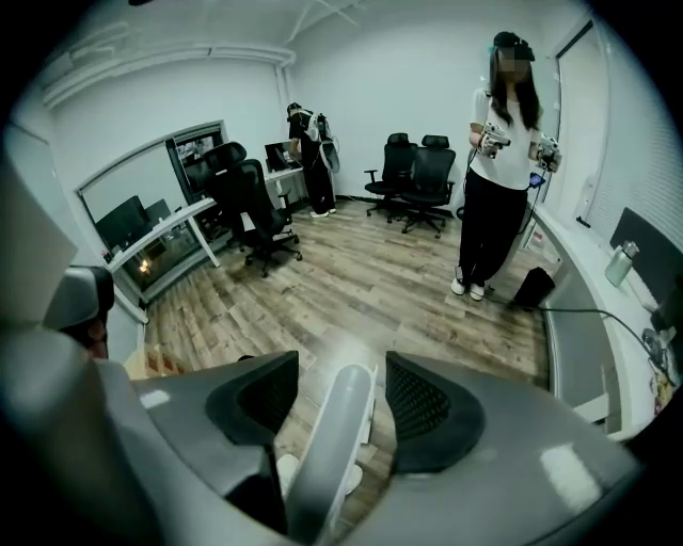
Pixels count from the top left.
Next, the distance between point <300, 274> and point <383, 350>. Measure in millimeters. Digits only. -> 978
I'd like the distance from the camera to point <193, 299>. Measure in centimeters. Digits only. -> 140.4
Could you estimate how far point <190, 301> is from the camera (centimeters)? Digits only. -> 138.8
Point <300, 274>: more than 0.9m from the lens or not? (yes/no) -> Yes.
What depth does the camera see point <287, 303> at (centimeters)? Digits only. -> 123.6
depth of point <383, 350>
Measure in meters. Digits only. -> 0.883
